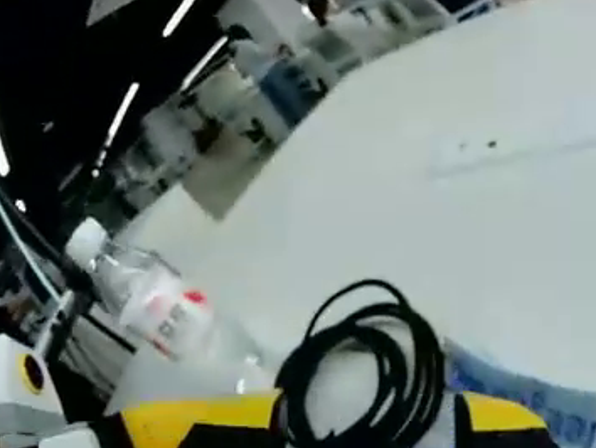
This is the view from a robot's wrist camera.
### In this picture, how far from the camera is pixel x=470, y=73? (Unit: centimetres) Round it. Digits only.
43

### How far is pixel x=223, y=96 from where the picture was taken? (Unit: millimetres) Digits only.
5365

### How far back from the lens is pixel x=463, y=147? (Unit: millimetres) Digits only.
306

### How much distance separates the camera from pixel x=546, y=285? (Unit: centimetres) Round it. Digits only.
16

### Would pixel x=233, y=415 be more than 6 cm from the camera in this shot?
Yes.

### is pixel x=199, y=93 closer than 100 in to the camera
No.

